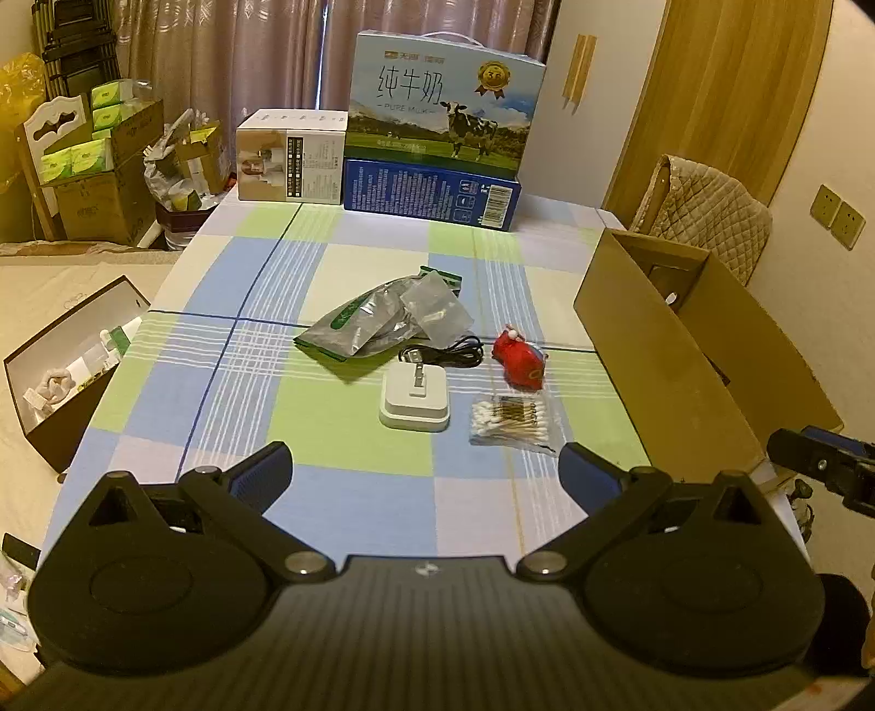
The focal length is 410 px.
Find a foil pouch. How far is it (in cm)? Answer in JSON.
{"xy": [377, 319], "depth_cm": 41.5}
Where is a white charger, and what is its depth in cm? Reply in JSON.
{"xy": [415, 403], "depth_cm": 35.7}
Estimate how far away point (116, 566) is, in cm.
4.7
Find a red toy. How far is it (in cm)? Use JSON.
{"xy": [519, 358], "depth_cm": 40.6}
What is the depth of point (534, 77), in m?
0.48
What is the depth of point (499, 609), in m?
0.05
